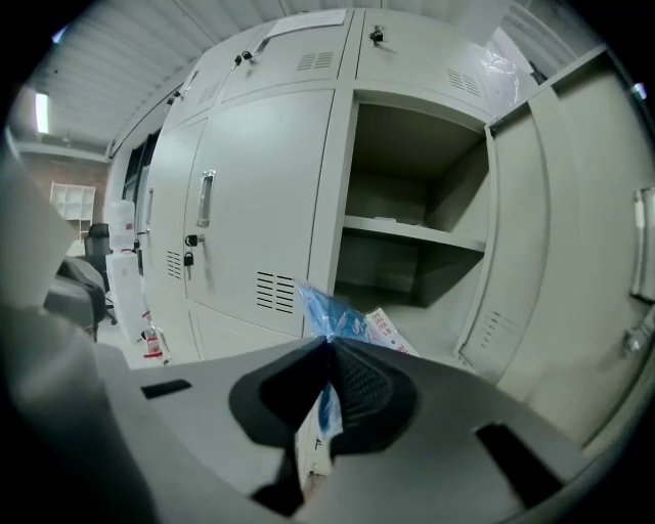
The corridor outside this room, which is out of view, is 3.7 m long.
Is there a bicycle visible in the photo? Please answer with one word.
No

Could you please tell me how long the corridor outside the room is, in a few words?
3.7 m long

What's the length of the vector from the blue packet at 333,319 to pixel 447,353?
0.267 metres

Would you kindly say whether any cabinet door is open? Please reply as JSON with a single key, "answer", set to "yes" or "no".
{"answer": "yes"}

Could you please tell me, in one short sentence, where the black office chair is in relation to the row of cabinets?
The chair is to the left of the row of cabinets.

